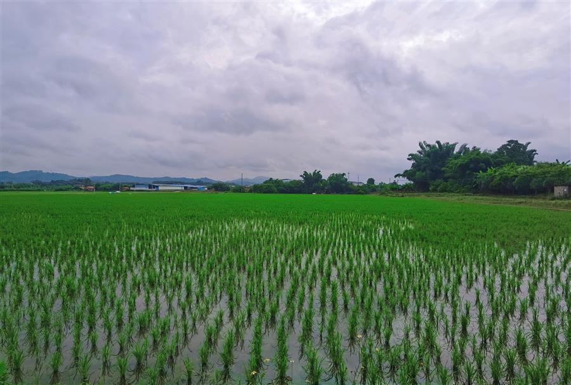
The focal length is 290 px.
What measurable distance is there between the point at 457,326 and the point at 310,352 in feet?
5.87

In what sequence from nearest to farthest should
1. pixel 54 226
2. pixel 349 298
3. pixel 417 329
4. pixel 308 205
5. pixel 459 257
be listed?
pixel 417 329 → pixel 349 298 → pixel 459 257 → pixel 54 226 → pixel 308 205

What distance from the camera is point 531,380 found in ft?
7.52

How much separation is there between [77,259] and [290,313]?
16.3ft

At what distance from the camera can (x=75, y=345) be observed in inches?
102

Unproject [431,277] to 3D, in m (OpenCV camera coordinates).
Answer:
(2.52, 1.47, 4.96)

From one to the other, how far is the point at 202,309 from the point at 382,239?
6122 mm

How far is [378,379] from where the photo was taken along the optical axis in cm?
238

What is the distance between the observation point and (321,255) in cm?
621

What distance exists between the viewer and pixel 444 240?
7840 millimetres

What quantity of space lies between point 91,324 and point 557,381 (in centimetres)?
446

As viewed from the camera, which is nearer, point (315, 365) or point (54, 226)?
point (315, 365)

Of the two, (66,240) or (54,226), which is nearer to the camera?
(66,240)

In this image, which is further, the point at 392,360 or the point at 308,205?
the point at 308,205

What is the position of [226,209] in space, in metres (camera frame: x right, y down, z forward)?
(-3.67, 1.07, 17.94)

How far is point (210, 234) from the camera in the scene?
354 inches

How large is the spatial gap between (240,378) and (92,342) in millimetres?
1552

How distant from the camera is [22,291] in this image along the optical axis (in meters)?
4.02

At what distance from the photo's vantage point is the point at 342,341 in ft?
9.85

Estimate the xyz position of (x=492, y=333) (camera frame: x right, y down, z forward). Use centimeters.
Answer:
(216, 147, 299)

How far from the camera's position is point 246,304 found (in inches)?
150

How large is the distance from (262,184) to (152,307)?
2358 inches

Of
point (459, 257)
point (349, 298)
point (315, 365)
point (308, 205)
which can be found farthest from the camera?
point (308, 205)
